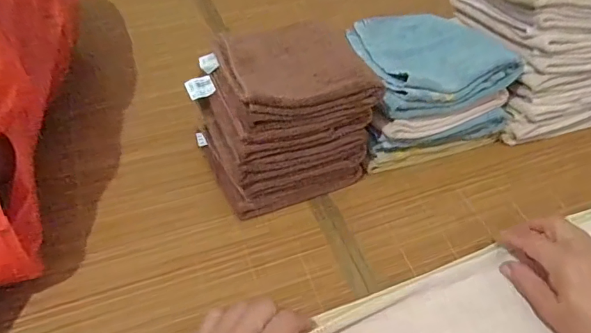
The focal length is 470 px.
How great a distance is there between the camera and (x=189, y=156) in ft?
1.759

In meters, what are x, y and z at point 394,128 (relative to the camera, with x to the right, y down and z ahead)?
(0.104, -0.040, 0.492)

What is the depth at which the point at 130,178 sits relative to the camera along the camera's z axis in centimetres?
51.2

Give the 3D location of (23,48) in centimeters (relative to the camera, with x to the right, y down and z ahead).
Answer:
(-24.6, -10.6, 42.2)

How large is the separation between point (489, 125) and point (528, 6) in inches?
5.27

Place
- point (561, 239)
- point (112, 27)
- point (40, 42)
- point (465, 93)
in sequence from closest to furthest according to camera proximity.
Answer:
point (561, 239)
point (40, 42)
point (465, 93)
point (112, 27)

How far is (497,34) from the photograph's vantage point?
1.838 feet

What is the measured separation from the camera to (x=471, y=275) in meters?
0.434

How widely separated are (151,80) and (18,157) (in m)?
0.275

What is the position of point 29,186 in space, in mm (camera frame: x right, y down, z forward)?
(-230, 17, 403)

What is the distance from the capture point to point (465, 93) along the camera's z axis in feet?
1.659

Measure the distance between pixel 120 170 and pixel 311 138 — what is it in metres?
0.224

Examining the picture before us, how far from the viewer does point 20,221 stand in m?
0.385

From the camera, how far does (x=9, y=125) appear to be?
0.378 m

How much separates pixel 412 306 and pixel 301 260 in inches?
4.34

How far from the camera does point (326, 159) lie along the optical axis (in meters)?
0.484

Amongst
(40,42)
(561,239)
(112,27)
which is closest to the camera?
(561,239)

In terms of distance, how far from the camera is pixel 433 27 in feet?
1.906

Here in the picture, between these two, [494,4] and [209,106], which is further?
[494,4]

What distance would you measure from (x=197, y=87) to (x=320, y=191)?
0.169 m

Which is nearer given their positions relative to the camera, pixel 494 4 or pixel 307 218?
pixel 307 218

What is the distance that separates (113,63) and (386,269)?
1.569 feet

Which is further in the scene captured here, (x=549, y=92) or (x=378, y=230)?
(x=549, y=92)
